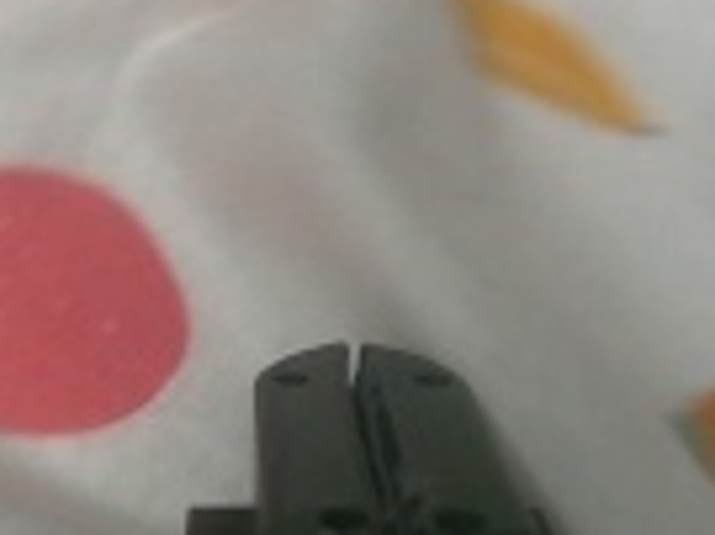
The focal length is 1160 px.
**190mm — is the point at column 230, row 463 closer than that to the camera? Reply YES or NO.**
YES

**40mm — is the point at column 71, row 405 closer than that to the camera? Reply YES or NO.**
NO

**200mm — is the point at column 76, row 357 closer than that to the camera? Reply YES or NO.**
YES

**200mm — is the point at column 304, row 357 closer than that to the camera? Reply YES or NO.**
YES

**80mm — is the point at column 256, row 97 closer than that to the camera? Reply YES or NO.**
NO

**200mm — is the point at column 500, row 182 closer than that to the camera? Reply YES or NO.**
YES

